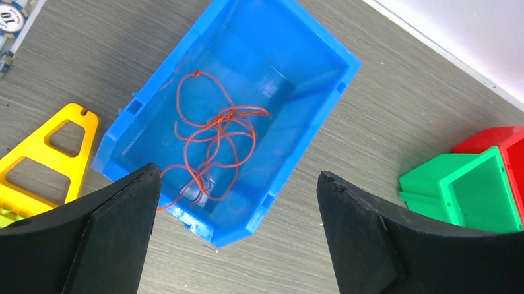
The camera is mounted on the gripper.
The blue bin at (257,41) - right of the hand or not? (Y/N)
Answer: Y
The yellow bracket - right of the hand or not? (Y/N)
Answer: N
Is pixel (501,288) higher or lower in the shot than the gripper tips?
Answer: lower
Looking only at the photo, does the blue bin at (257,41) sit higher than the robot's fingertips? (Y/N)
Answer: Y
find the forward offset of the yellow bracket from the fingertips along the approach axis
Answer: 50mm
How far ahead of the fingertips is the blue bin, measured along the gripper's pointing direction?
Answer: 233mm
